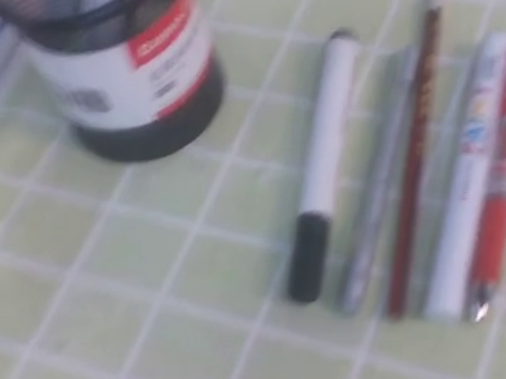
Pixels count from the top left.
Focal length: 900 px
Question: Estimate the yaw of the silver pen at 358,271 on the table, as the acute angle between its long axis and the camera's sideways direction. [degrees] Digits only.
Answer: 75

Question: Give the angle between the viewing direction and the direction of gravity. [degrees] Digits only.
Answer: 37

